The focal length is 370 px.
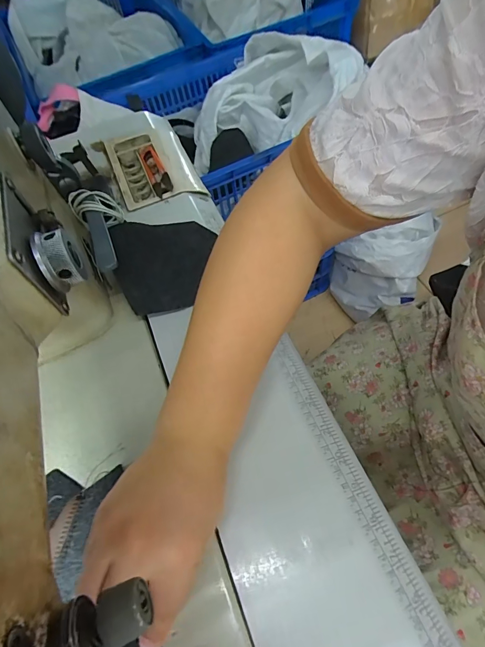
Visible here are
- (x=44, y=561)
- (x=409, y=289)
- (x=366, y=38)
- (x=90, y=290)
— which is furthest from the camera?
(x=366, y=38)

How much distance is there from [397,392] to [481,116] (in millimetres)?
323

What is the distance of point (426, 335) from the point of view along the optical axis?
448 millimetres

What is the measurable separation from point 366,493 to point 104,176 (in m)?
0.45

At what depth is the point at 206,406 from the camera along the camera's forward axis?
10.29 inches

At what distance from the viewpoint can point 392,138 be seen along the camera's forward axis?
22.0 centimetres

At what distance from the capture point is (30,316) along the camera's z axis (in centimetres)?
21.8

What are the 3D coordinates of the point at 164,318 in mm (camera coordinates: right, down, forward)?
(-77, -5, 365)

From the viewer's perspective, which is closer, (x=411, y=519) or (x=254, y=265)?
(x=254, y=265)

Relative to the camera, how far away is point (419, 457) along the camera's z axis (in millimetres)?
433

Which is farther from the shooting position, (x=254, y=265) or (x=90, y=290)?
(x=90, y=290)

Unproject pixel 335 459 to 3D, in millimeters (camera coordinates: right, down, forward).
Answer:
(74, 109, 295)

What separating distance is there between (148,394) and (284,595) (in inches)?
7.16

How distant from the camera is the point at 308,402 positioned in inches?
12.70

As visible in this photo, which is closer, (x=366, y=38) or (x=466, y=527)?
(x=466, y=527)

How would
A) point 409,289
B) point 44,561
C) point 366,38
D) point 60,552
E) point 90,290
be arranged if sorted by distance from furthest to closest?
point 366,38
point 409,289
point 90,290
point 60,552
point 44,561

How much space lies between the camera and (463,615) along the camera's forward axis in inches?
13.91

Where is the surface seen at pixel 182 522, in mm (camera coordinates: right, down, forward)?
(-36, 120, 223)

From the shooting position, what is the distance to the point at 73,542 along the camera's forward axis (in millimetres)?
272

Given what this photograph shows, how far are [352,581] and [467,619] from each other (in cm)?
20.6

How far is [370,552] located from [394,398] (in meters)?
0.22

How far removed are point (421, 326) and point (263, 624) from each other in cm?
36.4

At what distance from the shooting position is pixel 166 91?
854 millimetres
